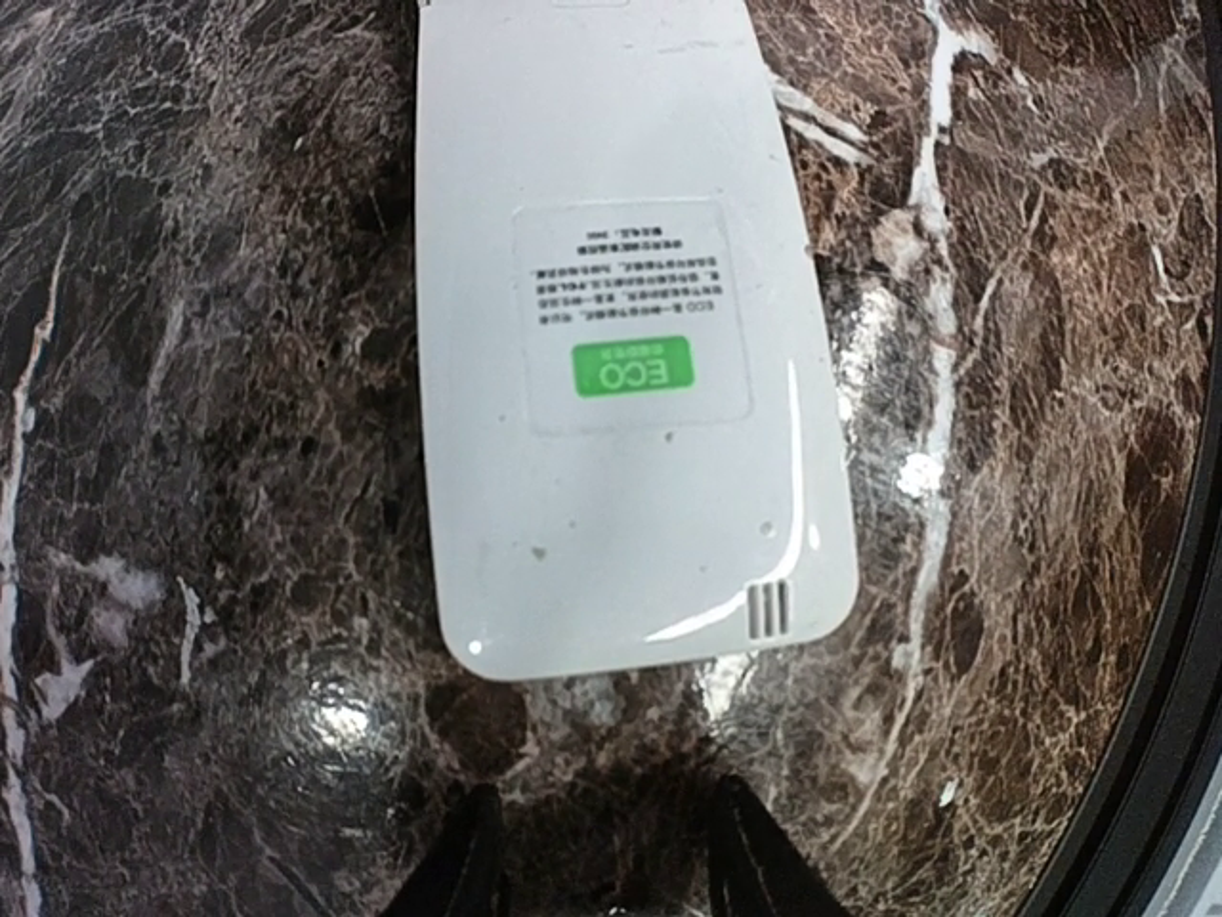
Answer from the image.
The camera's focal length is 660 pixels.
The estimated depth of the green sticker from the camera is eight centimetres.
